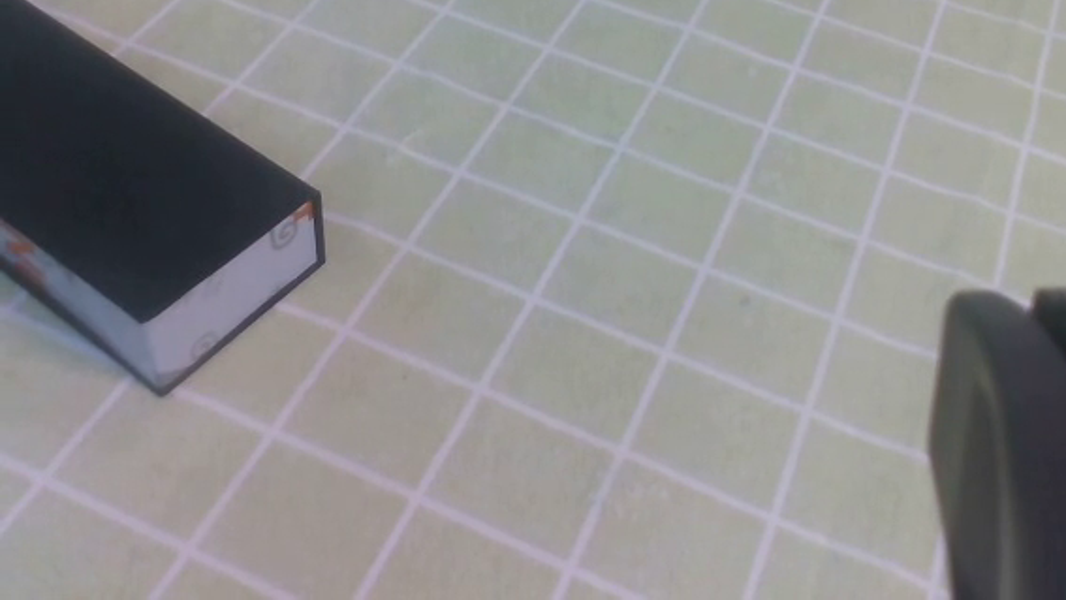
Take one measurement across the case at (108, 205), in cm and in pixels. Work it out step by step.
Actual size: about 7.8 cm
Endpoints: (46, 300), (177, 100)
Apparent size = sqrt((177 - 46)^2 + (300 - 100)^2) = 239 px
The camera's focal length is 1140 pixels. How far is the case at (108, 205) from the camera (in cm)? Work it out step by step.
Depth = focal length * actual size / apparent size = 1140 * 7.8 / 239 = 37.2 cm
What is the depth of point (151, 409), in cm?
36.1
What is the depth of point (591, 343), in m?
0.39
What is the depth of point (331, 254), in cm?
40.8
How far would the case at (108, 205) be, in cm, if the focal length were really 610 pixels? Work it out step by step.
Depth = focal length * actual size / apparent size = 610 * 7.8 / 239 = 19.9 cm
